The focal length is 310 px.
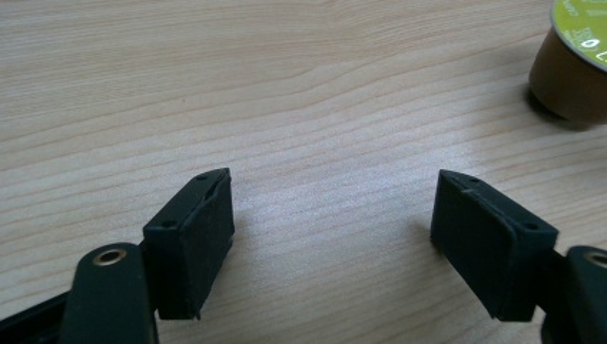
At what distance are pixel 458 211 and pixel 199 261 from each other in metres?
0.06

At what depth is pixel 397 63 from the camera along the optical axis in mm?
147

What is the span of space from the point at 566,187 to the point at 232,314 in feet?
0.42

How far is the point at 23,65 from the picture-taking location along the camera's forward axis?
14.7cm

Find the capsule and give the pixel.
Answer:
[573, 65]

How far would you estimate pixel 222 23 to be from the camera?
162mm

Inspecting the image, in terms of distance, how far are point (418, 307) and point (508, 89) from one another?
4.22 inches

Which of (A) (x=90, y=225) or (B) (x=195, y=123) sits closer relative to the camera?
(A) (x=90, y=225)

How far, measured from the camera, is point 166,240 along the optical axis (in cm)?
6.5

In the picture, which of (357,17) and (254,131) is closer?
(254,131)

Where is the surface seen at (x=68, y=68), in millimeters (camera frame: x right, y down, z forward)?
(-112, -50, 146)

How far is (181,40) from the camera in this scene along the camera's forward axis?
0.510ft

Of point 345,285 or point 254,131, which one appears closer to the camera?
point 345,285

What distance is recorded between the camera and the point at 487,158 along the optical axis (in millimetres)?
122

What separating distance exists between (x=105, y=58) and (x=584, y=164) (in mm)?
215

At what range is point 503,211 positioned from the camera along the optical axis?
2.53 inches

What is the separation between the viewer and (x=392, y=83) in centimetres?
14.1

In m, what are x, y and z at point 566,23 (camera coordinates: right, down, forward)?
(0.091, -0.051, 0.107)
